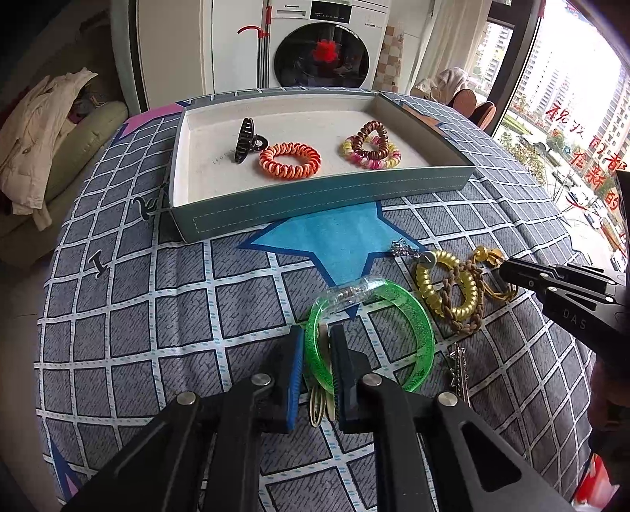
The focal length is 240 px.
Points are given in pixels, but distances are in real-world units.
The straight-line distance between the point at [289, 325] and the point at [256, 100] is 11 inches.
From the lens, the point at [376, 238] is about 7 inches away.
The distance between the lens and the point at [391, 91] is 47 inches.
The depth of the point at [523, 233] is 9 inches.
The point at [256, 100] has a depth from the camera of 11 inches.
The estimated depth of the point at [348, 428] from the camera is 2 inches.
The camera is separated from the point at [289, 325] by 5 inches.
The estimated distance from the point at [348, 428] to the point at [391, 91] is 64 inches.
